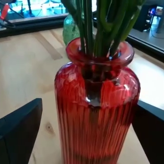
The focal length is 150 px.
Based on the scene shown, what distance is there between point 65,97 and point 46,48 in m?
0.320

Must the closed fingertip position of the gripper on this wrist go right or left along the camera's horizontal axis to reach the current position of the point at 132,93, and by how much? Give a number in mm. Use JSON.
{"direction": "right", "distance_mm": 23}

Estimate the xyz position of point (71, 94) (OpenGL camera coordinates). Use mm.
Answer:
(-6, -7, -80)

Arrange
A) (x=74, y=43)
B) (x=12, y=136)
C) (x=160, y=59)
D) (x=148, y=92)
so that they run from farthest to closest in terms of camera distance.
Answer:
1. (x=160, y=59)
2. (x=148, y=92)
3. (x=74, y=43)
4. (x=12, y=136)

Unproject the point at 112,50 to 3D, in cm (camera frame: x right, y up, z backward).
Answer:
(1.5, 1.6, -7.4)

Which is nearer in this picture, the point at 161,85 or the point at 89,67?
the point at 89,67

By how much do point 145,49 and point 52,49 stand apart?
230 mm

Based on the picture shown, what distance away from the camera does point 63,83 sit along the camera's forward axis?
3.31 inches

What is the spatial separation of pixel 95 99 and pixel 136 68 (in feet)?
0.829

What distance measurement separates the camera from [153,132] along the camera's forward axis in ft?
0.270

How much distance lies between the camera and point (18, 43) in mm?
401

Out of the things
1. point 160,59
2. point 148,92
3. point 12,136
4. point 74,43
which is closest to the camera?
point 12,136

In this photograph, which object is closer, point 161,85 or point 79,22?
point 79,22

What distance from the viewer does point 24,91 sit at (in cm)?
24.4

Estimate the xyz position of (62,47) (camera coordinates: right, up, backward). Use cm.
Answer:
(-5.2, 9.1, -38.4)

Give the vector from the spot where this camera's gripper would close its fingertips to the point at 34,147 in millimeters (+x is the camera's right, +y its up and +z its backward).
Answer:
(-60, -58, -58)

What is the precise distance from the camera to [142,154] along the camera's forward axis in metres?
0.167

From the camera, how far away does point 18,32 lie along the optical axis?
1.461ft

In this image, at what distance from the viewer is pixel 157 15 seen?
107.92 inches

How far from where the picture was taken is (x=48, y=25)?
1.580 ft

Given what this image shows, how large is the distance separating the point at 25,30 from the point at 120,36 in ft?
1.488

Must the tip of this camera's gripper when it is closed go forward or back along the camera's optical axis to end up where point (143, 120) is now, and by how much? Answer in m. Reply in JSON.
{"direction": "back", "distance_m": 0.019}

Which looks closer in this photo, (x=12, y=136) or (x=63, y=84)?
(x=12, y=136)

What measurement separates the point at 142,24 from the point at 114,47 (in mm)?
3133

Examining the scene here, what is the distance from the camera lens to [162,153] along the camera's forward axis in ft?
0.250

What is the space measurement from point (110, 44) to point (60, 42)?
35.2 centimetres

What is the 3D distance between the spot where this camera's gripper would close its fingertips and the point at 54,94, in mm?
141
